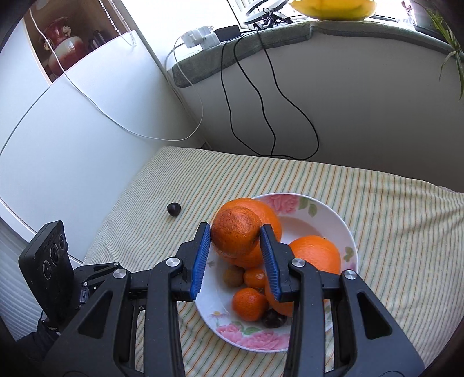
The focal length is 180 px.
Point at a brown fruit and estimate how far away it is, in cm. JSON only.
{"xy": [235, 227], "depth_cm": 11.1}
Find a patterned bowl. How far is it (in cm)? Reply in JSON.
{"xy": [302, 215], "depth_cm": 18.7}
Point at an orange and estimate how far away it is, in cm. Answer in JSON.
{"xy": [250, 304], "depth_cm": 13.2}
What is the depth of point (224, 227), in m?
0.114
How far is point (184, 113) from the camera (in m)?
0.570
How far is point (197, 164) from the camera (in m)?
0.368
